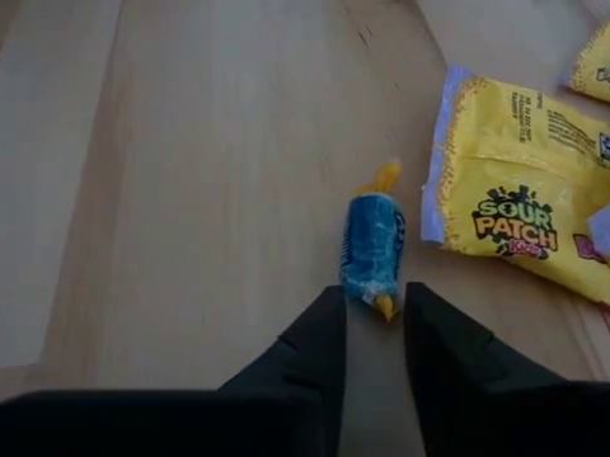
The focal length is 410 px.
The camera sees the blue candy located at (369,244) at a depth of 10.8 centimeters.
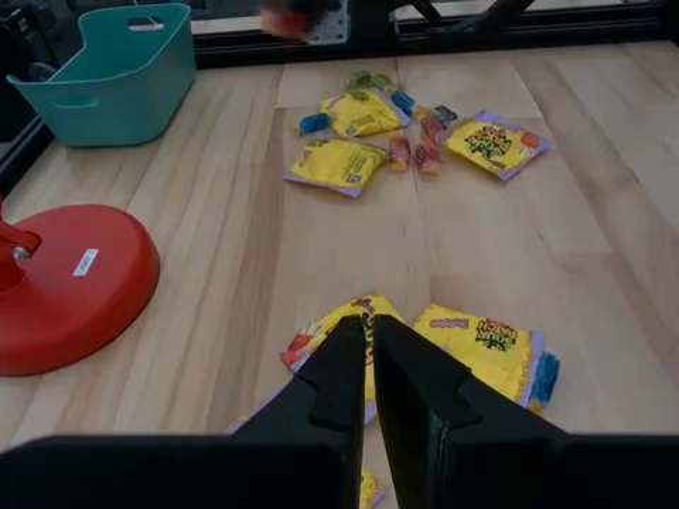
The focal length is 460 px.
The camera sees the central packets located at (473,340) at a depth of 27.4 centimeters.
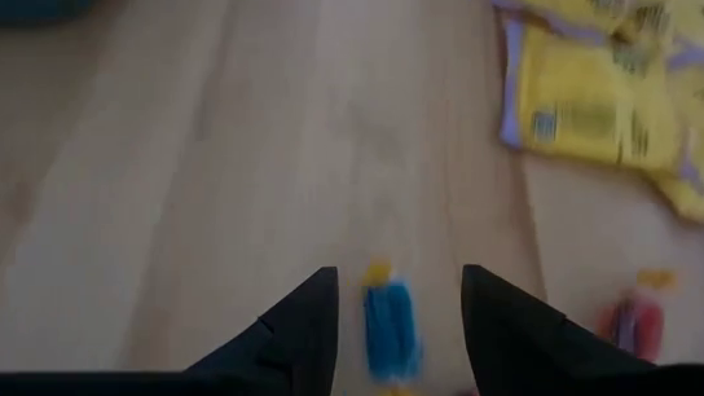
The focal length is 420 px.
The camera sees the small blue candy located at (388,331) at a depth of 12.7 centimeters.
